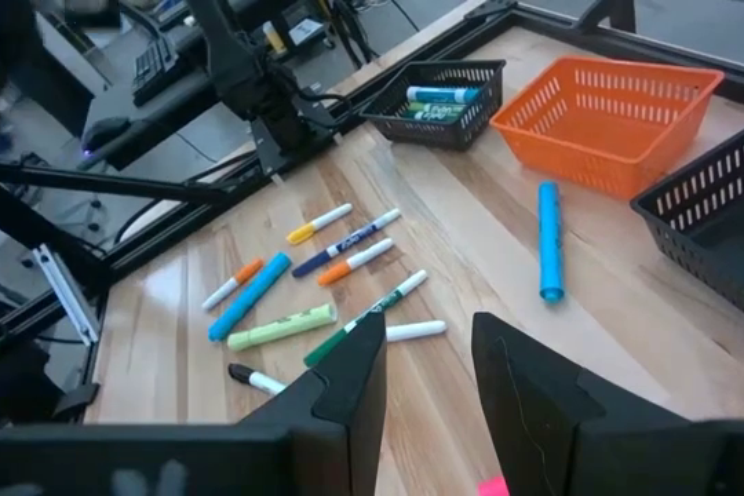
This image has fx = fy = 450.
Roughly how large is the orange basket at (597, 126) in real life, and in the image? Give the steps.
True span ≈ 16.5 cm
Edges: (494, 116), (693, 137)
Span in pixels = √((693 - 494)² + (137 - 116)²) = 200 px
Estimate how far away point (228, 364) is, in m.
0.45
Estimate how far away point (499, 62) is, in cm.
49.8
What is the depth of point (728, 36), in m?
1.71
